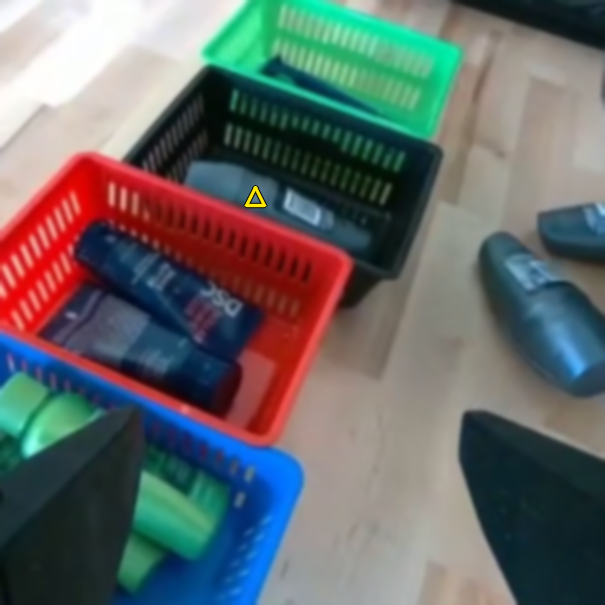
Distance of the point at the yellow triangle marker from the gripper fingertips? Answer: approximately 26.5 cm
